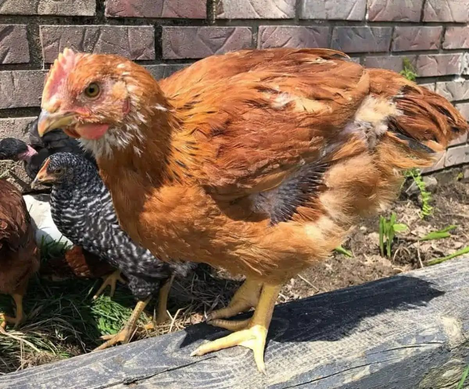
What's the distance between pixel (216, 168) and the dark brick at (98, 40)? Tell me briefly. Measured point to point, pixel (216, 168) and the dark brick at (98, 40) are 45.7 cm apart.
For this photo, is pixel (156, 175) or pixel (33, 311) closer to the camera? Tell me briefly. Of pixel (156, 175) and pixel (33, 311), the shallower in depth is pixel (156, 175).
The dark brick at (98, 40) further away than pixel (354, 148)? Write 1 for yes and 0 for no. 1
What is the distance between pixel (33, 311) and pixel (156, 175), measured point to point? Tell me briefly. Measured in 3D, the distance from pixel (33, 311) to pixel (156, 175) is 48.3 cm.
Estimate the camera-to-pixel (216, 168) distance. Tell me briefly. The range from the camera to pixel (216, 168) is 78.4 cm.
